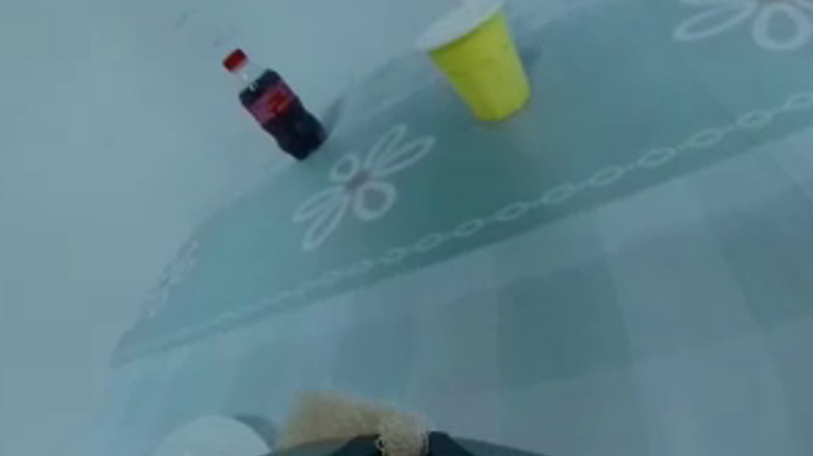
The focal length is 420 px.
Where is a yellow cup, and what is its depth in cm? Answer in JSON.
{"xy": [468, 42], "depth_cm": 26.4}
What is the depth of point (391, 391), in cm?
19.3
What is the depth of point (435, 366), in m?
0.188
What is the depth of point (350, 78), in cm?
83.3
